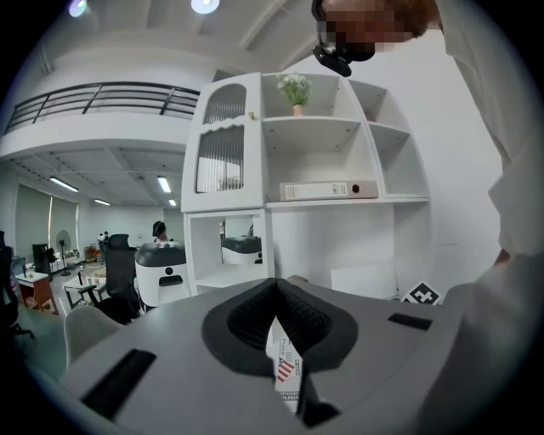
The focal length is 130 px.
[request] Where along the depth axis is the surface at (309, 280), counting from the camera? (in centimetres)
[reply] 112.0 centimetres
[request] Find out if the surface at (205, 279) is farther than 90 centimetres from the camera
True or false?
[reply] False
[request] what is distance of the surface at (362, 187) to the camera
(in centimetres)
[reply] 35.4 centimetres
[request] Taking 38 centimetres as the threshold, is the surface at (314, 101) beyond it from the camera? True or false?
[reply] True
[request] Find the depth of the surface at (167, 195). (in centimetres)
[reply] 327.4 centimetres
